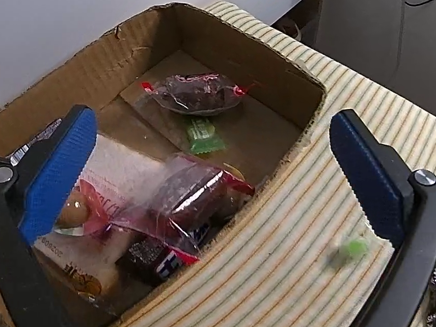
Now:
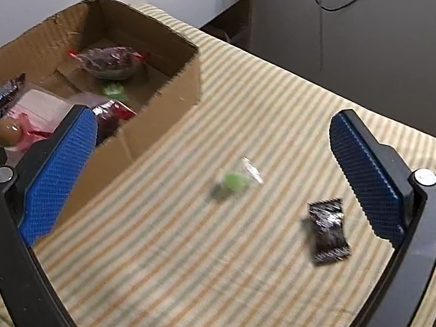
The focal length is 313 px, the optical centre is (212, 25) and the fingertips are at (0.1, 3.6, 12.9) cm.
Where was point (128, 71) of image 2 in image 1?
[222, 109]
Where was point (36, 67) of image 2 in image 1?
[93, 95]
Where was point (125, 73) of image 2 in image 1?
[217, 111]
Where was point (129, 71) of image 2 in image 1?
[224, 109]
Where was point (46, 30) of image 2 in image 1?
[105, 49]
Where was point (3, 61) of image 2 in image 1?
[50, 93]
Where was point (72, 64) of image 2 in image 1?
[140, 91]
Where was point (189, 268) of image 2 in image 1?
out of view
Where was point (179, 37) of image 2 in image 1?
[296, 68]
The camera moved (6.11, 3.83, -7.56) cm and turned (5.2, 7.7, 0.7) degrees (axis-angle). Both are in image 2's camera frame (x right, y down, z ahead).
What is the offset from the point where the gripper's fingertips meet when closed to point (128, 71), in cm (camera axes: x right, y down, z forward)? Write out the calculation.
Same point in image 1: (222, 109)
Lens distortion: small
Without the rotation = (222, 109) rotated by (-5.2, -7.7, -0.7) degrees = (181, 141)
Disparity in y = 141 - 71 = 70 px
Pixels from centre = 141 - 25 = 116 px
Depth = (focal length * move down - pixels from centre * move ahead) / disparity = (313 * 3.83 - 116 * (-7.56)) / 70 = (1198.79 - (-876.96)) / 70 = 2075.75 / 70 = 29.7 cm
Right of the camera ~ -8.2 cm
Down from the camera ~ 4.5 cm
Offset = (right, down, depth) - fingertips = (-8.2, 4.5, 29.7) - (0.1, 3.6, 12.9) = (-8.3, 0.9, 16.8) cm
Would the fingertips close on that exact spot? no
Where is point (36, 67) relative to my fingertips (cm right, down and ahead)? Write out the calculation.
Same point in image 1: (93, 95)
Lens distortion: significant, but it mostly cancels in the depth
Without the rotation = (93, 95) rotated by (-5.2, -7.7, -0.7) degrees = (39, 133)
Disparity in y = 133 - 67 = 66 px
Pixels from centre = 133 - 25 = 108 px
Depth = (focal length * move down - pixels from centre * move ahead) / disparity = (313 * 3.83 - 108 * (-7.56)) / 66 = (1198.79 - (-816.48)) / 66 = 2015.27 / 66 = 30.5 cm
Right of the camera ~ -19.4 cm
Down from the camera ~ 4.8 cm
Offset = (right, down, depth) - fingertips = (-19.4, 4.8, 30.5) - (0.1, 3.6, 12.9) = (-19.5, 1.2, 17.6) cm
Would the fingertips close on that exact spot? no
